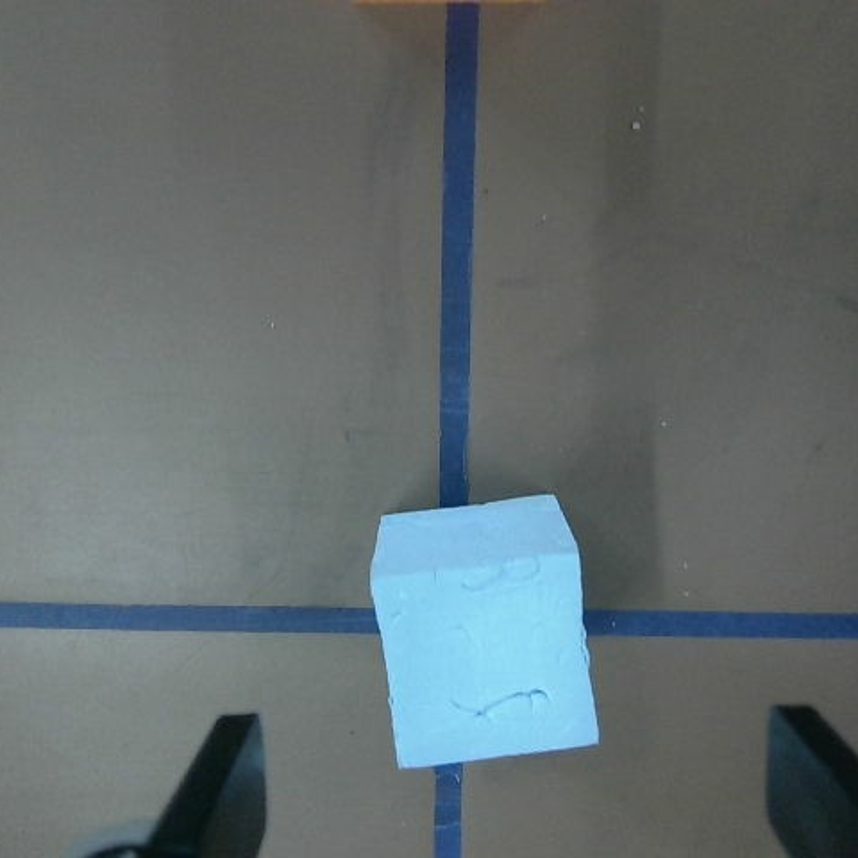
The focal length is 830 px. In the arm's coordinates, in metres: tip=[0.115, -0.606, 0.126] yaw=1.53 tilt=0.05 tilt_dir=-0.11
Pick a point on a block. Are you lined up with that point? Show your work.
Block: at (474, 585)
Going straight down, the gripper lands at: (492, 594)
Error right in the picture ≈ -0.005 m
Error up in the picture ≈ 0.003 m
Picture right, in the arm's axes = (cos(yaw), sin(yaw)) = (cos(1.53), sin(1.53)) = (0.041, 0.999)
Picture up, in the arm's axes = (-sin(yaw), cos(yaw)) = (-0.999, 0.041)
Move = error right · picture right + error up · picture up = -0.005 · (0.041, 0.999) + 0.003 · (-0.999, 0.041) = (-0.003, -0.005) m
New position = tip + move = (0.115, -0.606) + (-0.003, -0.005) = (0.112, -0.611) m
Distance to move = √((-0.003)² + (-0.005)²) = 0.006 m
Lined up (within 0.02 m)? 0.006 < 0.02, so yes
